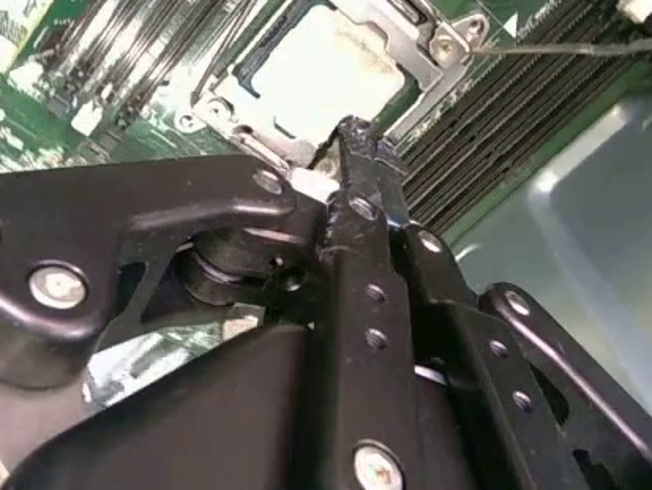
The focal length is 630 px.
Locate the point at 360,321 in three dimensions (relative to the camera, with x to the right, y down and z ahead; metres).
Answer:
(0.005, 0.010, 0.085)

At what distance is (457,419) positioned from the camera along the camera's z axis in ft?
0.287

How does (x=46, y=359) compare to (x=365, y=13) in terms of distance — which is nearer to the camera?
(x=46, y=359)

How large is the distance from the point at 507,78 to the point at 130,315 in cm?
17.7

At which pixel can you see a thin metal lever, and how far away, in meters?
[594, 49], 0.217 meters

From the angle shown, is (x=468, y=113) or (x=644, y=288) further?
(x=468, y=113)

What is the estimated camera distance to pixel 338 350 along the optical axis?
7.8 cm

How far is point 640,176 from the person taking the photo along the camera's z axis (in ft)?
0.705

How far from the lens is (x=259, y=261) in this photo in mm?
110

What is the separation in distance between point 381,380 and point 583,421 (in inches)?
1.77

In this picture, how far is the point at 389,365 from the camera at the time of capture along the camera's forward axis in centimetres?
8.0

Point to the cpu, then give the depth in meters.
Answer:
(357,139), 0.158 meters

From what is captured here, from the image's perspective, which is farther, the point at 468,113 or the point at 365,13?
the point at 468,113

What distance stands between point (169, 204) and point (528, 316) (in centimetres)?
6.7

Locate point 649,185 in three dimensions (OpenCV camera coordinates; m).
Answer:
(0.108, -0.020, 0.210)

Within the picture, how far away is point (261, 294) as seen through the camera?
113 millimetres

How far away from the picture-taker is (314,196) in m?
0.129

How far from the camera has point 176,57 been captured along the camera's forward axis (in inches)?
8.39
